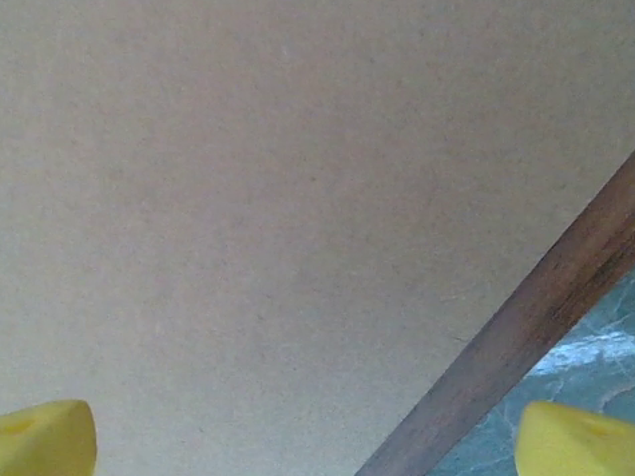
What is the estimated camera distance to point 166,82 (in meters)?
0.14

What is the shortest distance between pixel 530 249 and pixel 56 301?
161mm

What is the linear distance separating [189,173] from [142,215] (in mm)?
24

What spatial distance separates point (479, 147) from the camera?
117 mm

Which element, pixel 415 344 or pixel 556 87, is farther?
pixel 415 344

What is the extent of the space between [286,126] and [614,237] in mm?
79

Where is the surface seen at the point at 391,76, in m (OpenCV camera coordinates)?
(0.017, -0.037, 0.119)

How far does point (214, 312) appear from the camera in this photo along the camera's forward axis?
0.16 metres

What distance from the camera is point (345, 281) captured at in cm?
14.0

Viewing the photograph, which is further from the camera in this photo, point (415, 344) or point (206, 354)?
point (206, 354)

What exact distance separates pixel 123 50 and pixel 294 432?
0.12 m

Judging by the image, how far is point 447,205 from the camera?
0.12 metres

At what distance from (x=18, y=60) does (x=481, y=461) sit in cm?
18.0

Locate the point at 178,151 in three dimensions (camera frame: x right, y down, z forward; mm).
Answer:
(-39, -24, 147)

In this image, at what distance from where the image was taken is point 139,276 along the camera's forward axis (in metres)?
0.17

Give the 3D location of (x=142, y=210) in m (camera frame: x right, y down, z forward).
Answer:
(-0.054, -0.008, 0.158)

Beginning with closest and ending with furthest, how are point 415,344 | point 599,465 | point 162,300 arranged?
point 599,465 → point 415,344 → point 162,300

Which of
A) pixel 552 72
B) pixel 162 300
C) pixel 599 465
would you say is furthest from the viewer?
pixel 162 300

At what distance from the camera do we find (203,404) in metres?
0.17

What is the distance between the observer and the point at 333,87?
4.89 inches

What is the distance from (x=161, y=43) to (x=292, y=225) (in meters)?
0.06

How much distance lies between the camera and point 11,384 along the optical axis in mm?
220

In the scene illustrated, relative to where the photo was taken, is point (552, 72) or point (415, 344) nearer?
point (552, 72)
